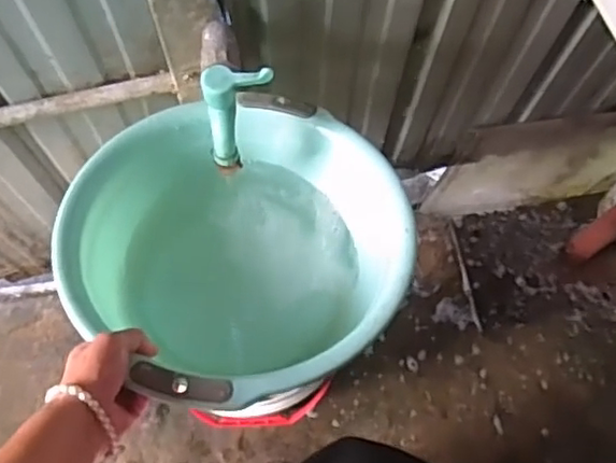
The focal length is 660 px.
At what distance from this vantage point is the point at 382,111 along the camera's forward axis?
98.7 centimetres

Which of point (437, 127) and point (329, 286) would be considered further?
point (437, 127)

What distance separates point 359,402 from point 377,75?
0.680 m

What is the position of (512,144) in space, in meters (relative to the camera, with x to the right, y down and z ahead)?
(0.384, -0.163, 1.258)

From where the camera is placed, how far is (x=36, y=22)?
64.2 cm

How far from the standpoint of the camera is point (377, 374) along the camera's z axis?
1.299 meters

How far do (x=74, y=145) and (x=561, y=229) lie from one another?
3.359ft

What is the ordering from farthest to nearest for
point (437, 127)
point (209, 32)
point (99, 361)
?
point (437, 127), point (209, 32), point (99, 361)

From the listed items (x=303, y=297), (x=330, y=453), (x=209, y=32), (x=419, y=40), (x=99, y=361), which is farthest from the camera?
(x=419, y=40)

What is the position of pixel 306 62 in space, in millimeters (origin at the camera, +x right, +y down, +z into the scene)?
(-1, -201, 789)

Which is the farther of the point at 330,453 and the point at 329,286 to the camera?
the point at 329,286

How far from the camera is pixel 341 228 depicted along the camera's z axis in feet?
2.363

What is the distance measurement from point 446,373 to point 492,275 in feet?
0.736

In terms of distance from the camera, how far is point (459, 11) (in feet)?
2.584

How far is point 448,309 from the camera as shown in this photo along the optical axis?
4.468 feet

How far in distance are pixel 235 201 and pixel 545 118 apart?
71.0cm

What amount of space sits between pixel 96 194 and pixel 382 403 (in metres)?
0.826

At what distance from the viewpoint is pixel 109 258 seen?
655mm

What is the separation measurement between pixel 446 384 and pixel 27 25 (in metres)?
0.995

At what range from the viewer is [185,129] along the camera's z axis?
701mm

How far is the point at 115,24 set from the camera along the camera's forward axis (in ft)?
2.237

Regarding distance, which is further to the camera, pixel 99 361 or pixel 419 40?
pixel 419 40

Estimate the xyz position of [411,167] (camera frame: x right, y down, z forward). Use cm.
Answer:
(18.8, -11.7, 121.6)
